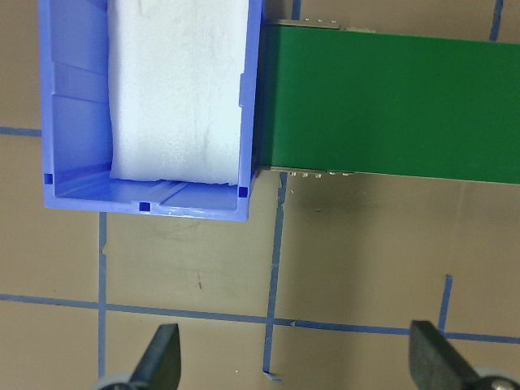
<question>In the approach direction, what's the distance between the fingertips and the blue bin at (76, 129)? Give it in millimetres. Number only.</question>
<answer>248</answer>
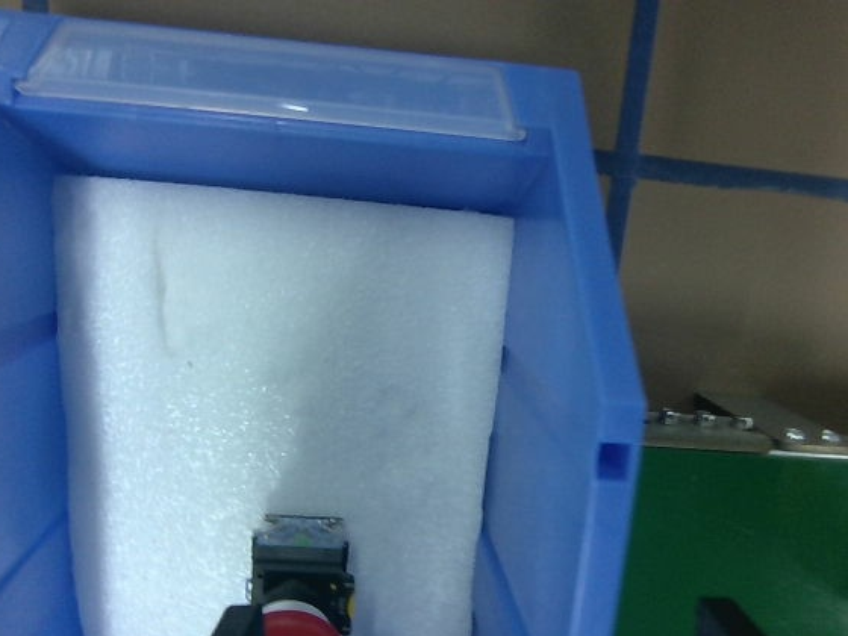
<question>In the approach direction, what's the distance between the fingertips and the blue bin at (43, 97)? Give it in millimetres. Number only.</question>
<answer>66</answer>
